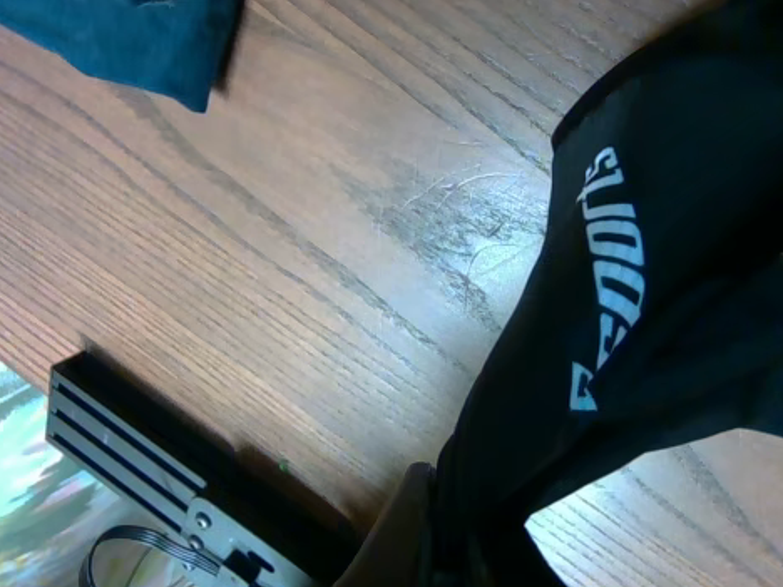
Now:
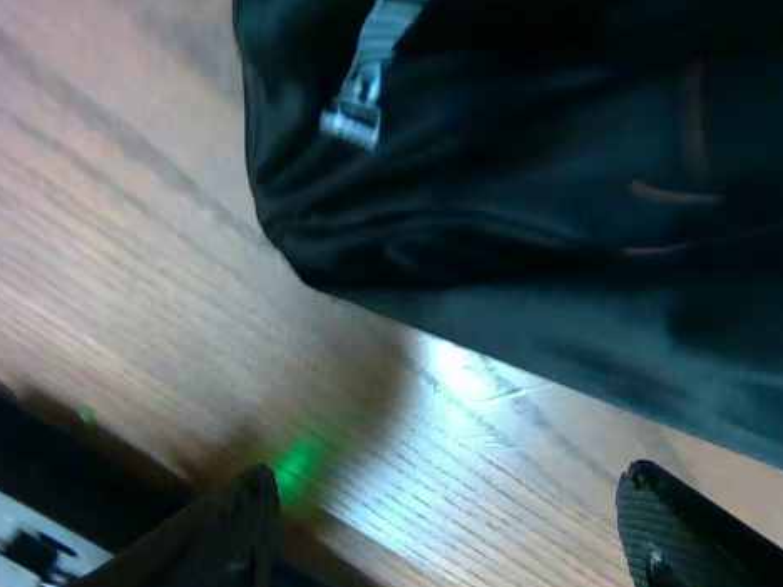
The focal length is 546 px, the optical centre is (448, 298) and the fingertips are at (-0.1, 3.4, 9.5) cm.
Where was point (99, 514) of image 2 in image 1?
[291, 540]
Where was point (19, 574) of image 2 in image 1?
[236, 584]
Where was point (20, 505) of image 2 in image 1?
[242, 529]
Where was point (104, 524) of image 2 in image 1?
[295, 548]
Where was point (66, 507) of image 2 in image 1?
[273, 533]
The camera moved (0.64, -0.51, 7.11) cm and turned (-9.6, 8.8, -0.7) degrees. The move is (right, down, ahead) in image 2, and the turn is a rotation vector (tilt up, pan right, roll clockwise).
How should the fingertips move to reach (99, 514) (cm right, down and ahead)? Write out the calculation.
Same point in image 1: (291, 540)
Lens distortion: small
Corrected for the turn = (291, 540) rotated by (9.6, -8.8, 0.7) degrees = (205, 445)
Disparity in x = 205 - 99 = 106 px
Pixels from centre = 205 - 448 = -243 px
Depth = (focal length * move right - pixels from centre * move ahead) / disparity = (546 * 0.64 - (-243) * 7.11) / 106 = (349.44 - (-1727.73)) / 106 = 2077.17 / 106 = 19.6 cm
Right of the camera: about -12.7 cm
Down from the camera: about 7.9 cm
From the fingertips = (right, down, depth) - fingertips = (-12.7, 7.9, 19.6) - (-0.1, 3.4, 9.5) = (-12.6, 4.5, 10.1) cm
Would closing now pinch that exact spot? no
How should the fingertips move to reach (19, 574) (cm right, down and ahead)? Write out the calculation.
Same point in image 1: (236, 584)
Lens distortion: small
Corrected for the turn = (236, 584) rotated by (9.6, -8.8, 0.7) degrees = (149, 489)
Disparity in x = 149 - 19 = 130 px
Pixels from centre = 149 - 448 = -299 px
Depth = (focal length * move right - pixels from centre * move ahead) / disparity = (546 * 0.64 - (-299) * 7.11) / 130 = (349.44 - (-2125.89)) / 130 = 2475.33 / 130 = 19.0 cm
Right of the camera: about -15.1 cm
Down from the camera: about 9.7 cm
From the fingertips = (right, down, depth) - fingertips = (-15.1, 9.7, 19.0) - (-0.1, 3.4, 9.5) = (-15.0, 6.3, 9.5) cm
Would closing now pinch that exact spot? no
